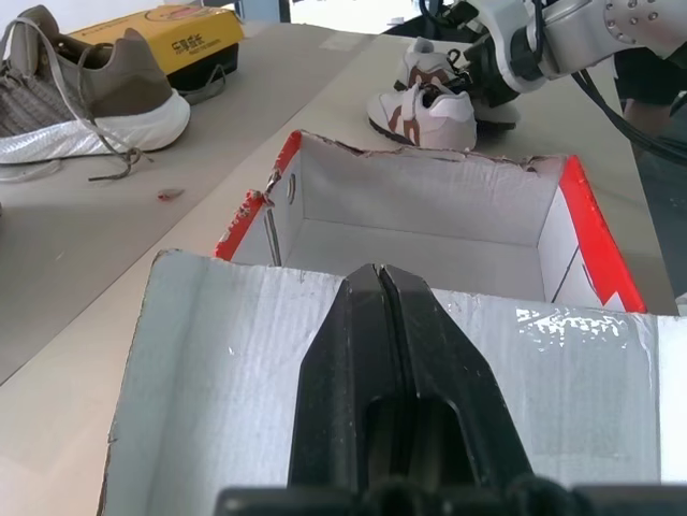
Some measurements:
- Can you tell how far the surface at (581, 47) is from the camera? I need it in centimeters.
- 32.9 cm
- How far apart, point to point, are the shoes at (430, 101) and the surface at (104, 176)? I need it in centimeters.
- 30.6 cm
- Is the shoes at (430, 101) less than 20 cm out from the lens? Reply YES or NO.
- NO
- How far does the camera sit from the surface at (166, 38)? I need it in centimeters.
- 43.5 cm
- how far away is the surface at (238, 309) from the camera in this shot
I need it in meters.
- 0.122 m
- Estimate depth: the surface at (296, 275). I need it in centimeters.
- 11.9 cm
